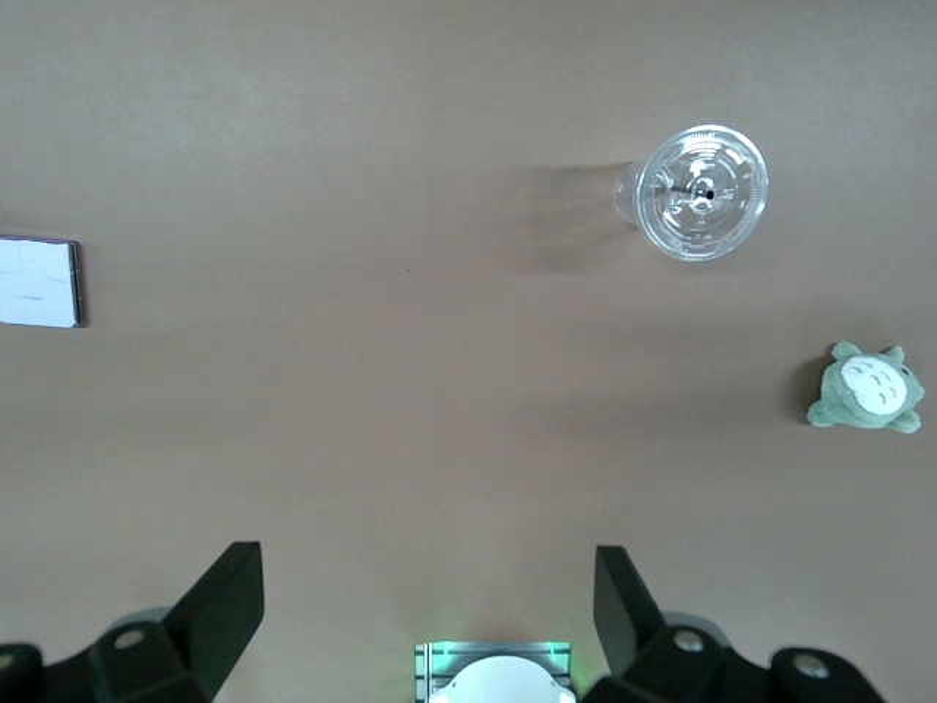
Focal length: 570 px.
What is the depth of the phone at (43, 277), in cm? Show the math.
Real span ≈ 8.7 cm
Edges: (43, 239), (43, 327)
Span in the image = 327 - 239 = 88 px
Depth = focal length × real span / span in the image = 570 × 8.7 / 88 = 56.4 cm
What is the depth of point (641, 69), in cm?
52.7
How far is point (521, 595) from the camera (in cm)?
68.9
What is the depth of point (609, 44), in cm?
52.1
